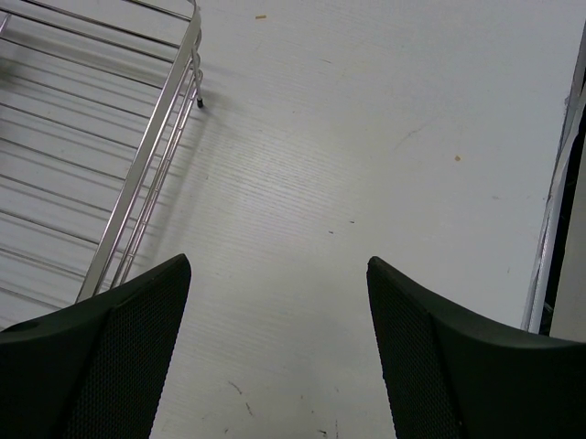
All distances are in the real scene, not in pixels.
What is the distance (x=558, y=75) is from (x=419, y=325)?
1.323ft

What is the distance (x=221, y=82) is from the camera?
355 millimetres

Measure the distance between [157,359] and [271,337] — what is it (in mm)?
218

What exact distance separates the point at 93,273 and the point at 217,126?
188mm

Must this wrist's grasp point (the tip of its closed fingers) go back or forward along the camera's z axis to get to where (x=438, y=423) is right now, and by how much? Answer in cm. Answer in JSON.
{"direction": "back", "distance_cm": 7.1}

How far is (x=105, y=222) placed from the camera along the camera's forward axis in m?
0.335

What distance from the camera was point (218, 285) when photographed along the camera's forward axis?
0.327m

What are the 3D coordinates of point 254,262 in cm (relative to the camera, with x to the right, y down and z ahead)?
(-3.6, 3.5, 33.1)

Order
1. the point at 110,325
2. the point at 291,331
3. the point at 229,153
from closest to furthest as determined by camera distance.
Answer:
1. the point at 110,325
2. the point at 291,331
3. the point at 229,153

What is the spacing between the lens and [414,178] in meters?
0.344

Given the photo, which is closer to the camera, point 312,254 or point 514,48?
point 312,254

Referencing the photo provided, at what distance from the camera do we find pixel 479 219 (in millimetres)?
340

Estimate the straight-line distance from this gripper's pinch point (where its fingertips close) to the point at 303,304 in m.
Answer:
0.186

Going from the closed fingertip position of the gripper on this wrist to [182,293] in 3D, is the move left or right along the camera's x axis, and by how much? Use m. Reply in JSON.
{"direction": "left", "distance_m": 0.037}

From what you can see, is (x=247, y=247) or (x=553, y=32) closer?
(x=247, y=247)

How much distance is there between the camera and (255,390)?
314mm

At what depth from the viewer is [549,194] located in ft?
1.133

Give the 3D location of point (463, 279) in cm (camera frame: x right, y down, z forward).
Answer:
(15.8, 5.1, 33.2)

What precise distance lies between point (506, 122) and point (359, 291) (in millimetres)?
225

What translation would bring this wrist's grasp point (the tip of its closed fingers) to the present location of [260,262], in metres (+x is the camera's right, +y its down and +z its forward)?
(-0.024, 0.018, 0.181)

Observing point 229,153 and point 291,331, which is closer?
point 291,331

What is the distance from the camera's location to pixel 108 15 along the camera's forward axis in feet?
1.193

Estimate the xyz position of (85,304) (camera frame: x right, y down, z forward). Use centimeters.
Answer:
(-5.4, 2.1, 9.2)

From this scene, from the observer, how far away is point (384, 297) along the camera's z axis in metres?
0.121

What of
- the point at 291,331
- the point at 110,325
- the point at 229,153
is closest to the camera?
the point at 110,325

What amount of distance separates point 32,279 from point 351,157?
0.318 metres

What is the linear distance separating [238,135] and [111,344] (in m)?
0.288
